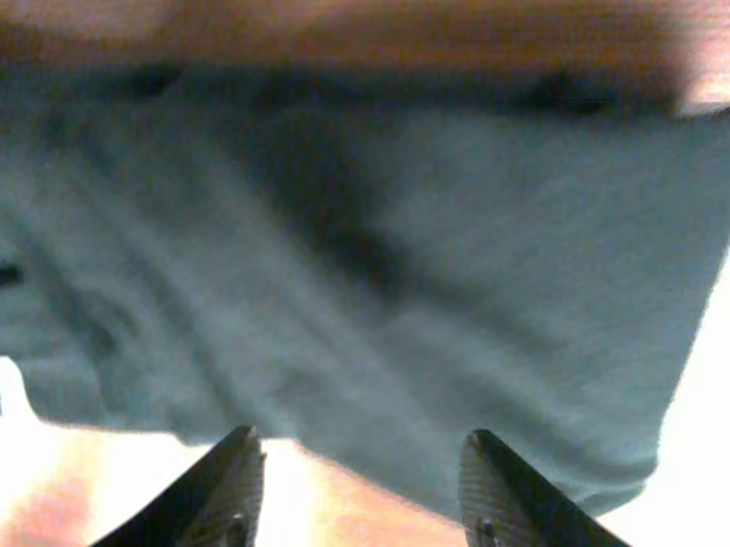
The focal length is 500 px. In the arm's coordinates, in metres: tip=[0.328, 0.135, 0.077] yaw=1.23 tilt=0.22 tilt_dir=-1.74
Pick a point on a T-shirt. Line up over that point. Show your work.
T-shirt: pixel (356, 260)
Spot straight below the gripper: (414, 269)
Error right in the picture: about -0.020 m
Error up in the picture: about 0.002 m
Picture right, in the arm's axes = (cos(yaw), sin(yaw)) = (cos(1.23), sin(1.23)) = (0.334, 0.942)
Picture up, in the arm's axes = (-sin(yaw), cos(yaw)) = (-0.942, 0.334)
Move = error right * picture right + error up * picture up = -0.020 * (0.334, 0.942) + 0.002 * (-0.942, 0.334) = (-0.009, -0.018) m
New position = tip + move = (0.328, 0.135) + (-0.009, -0.018) = (0.319, 0.117) m
Length of the move = sqrt((-0.009)^2 + (-0.018)^2) = 0.02012 m
Lined up already (within 0.02 m)? 0.02012 >= 0.02, so no
